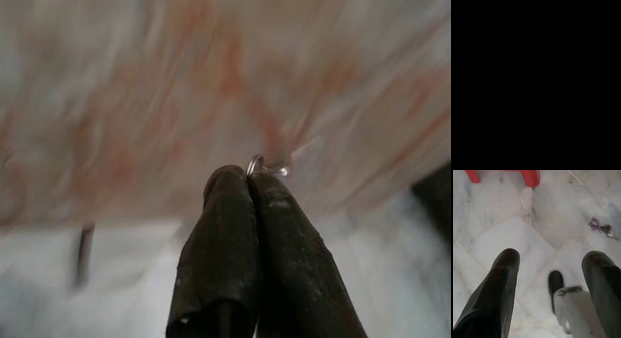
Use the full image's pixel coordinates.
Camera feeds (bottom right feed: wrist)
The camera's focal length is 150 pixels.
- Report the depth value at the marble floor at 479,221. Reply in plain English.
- In camera coordinates, the marble floor at 479,221 has a depth of 27.7in.
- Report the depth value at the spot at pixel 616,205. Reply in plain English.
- In camera coordinates, the spot at pixel 616,205 has a depth of 25.8in.
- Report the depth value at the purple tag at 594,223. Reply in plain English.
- In camera coordinates, the purple tag at 594,223 has a depth of 25.8in.
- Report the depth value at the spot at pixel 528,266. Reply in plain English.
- In camera coordinates, the spot at pixel 528,266 has a depth of 26.4in.
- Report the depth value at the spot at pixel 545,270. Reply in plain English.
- In camera coordinates, the spot at pixel 545,270 has a depth of 26.1in.
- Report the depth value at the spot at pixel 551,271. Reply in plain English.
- In camera coordinates, the spot at pixel 551,271 has a depth of 26.0in.
